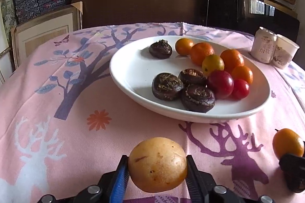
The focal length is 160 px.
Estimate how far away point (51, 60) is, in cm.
31.1
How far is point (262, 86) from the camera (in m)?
0.21
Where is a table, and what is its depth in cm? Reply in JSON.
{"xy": [29, 104], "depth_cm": 20.0}
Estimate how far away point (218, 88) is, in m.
0.19
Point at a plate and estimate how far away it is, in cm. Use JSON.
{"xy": [133, 74], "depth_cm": 24.1}
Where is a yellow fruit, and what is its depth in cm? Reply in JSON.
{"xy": [157, 165], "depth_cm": 9.9}
